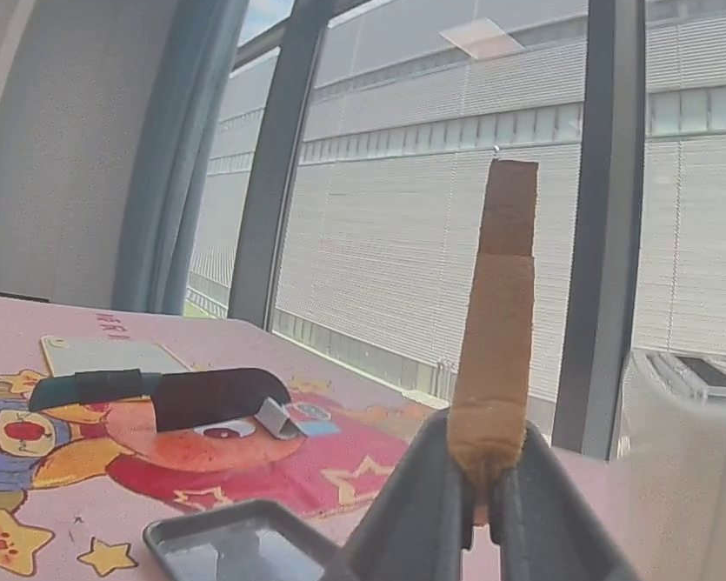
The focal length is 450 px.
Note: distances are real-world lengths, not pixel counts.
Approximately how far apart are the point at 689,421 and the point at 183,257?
243.4 cm

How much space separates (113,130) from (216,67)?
167.1cm

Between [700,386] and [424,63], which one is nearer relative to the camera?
[700,386]

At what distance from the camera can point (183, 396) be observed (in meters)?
0.476

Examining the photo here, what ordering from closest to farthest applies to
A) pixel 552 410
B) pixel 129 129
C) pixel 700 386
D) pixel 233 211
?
pixel 700 386 → pixel 552 410 → pixel 233 211 → pixel 129 129

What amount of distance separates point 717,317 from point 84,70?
165.78 inches

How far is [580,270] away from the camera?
77.1 centimetres

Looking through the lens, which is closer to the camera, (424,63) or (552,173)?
(552,173)

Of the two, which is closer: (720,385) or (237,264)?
(720,385)

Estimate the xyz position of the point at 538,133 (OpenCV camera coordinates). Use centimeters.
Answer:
(40.5, -36.2, 95.3)

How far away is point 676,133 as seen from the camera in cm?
70.1

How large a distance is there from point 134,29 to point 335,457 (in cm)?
406.1

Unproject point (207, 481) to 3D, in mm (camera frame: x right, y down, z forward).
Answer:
(-137, 165, 393)

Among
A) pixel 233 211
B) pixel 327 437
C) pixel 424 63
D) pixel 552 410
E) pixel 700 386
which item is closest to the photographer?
pixel 700 386

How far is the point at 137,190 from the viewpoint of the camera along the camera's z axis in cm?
315.2

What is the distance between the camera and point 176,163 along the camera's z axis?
229.2 cm

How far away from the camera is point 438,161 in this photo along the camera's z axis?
121.3cm

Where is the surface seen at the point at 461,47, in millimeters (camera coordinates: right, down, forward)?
(263, -698, 1153)

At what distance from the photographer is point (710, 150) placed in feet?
2.126

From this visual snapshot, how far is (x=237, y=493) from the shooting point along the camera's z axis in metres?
0.381

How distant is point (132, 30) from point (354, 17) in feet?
8.850

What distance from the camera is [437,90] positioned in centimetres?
122.8

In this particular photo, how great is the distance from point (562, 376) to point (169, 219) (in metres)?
2.076
